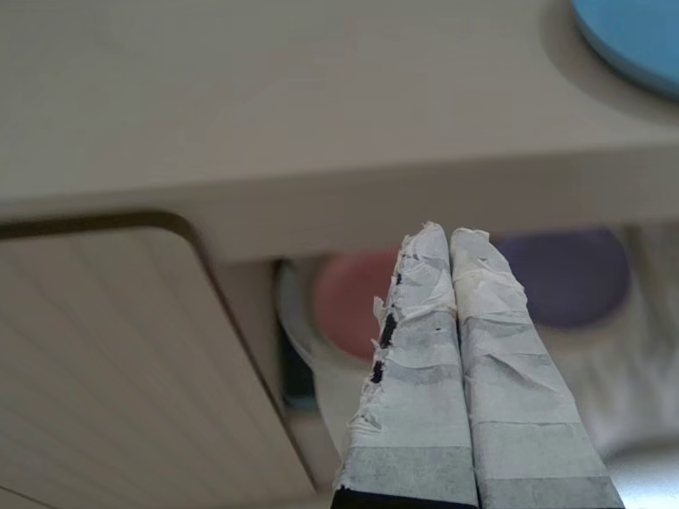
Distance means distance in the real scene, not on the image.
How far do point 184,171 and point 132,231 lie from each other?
1.98 inches

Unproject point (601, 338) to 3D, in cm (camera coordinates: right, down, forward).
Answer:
(34.1, 10.9, 69.8)

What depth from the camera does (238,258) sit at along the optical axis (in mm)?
409

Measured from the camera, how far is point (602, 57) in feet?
1.22

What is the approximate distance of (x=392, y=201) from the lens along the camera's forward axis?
0.36 m

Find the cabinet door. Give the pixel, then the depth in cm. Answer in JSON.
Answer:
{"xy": [16, 353], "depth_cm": 45.6}

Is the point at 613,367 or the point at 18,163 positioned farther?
the point at 613,367

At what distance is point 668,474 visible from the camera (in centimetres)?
99.4

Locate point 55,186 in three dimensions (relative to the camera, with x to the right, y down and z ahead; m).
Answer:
(-0.162, -0.038, 0.346)

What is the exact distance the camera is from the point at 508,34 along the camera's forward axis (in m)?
0.40

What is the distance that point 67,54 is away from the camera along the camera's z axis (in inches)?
16.25

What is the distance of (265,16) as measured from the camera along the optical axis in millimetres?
426

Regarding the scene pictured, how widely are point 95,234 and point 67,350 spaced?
14.8 cm

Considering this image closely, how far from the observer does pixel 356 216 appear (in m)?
0.37

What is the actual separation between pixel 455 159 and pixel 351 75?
9.8 centimetres

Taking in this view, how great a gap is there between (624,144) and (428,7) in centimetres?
18.1

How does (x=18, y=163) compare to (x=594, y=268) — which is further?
(x=594, y=268)

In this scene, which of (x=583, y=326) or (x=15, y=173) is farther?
(x=583, y=326)
